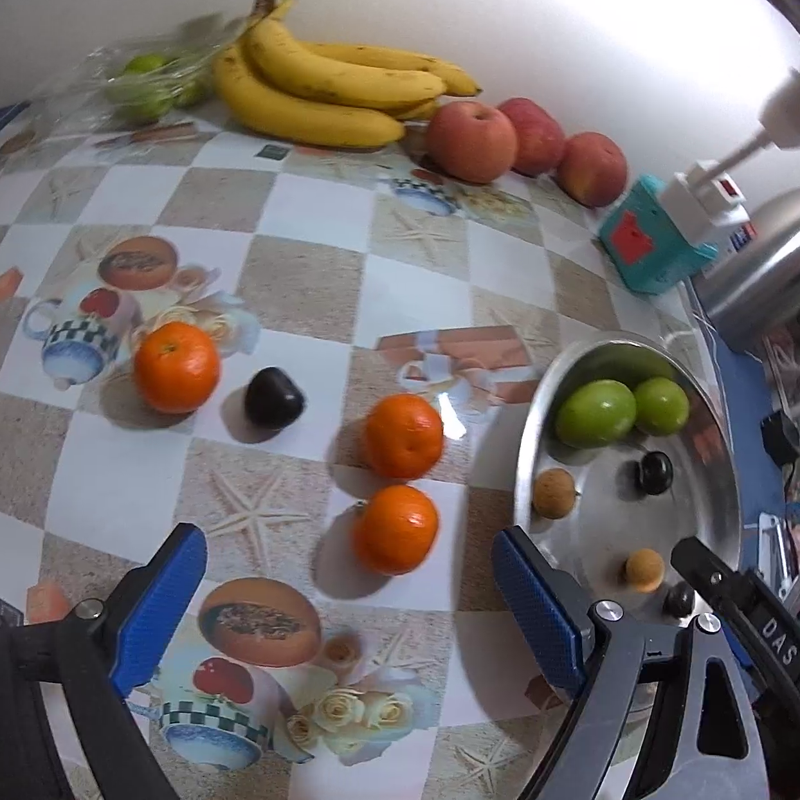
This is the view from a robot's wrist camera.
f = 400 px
Suppose something hits the small dark fruit at pixel (275,400) on the side next to the tan round fruit at pixel (554,493). Does the small dark fruit at pixel (275,400) move right or left in the image? left
To keep the small dark fruit at pixel (275,400) from colliding with the tan round fruit at pixel (554,493), which sideways direction in the image should it not be moved, left or right? right
Tapping the steel bowl at pixel (611,519) on its left edge sends it which way, away from the centre or toward the centre of the image? away from the centre
